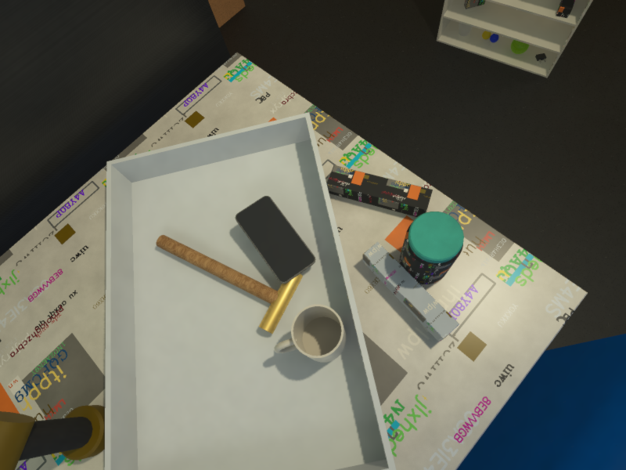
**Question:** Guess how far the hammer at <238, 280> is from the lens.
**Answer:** 68.2cm

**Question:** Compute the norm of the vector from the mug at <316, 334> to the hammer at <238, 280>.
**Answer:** 16.3cm

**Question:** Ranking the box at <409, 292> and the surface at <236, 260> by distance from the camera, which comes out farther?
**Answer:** the surface at <236, 260>

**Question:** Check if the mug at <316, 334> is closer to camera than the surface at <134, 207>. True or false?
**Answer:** true

